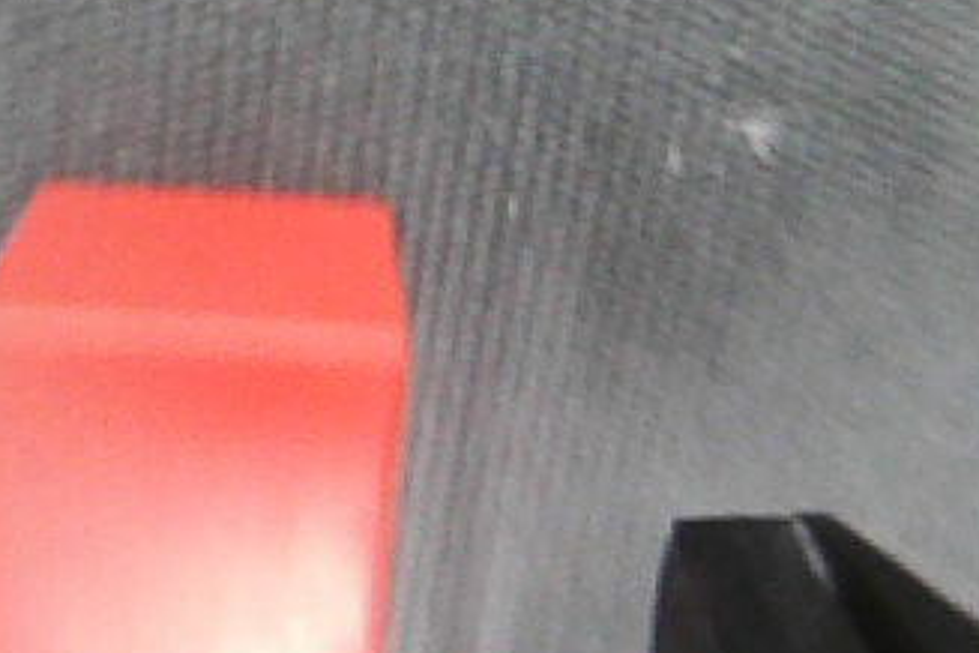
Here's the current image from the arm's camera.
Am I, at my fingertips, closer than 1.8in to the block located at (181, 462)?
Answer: yes
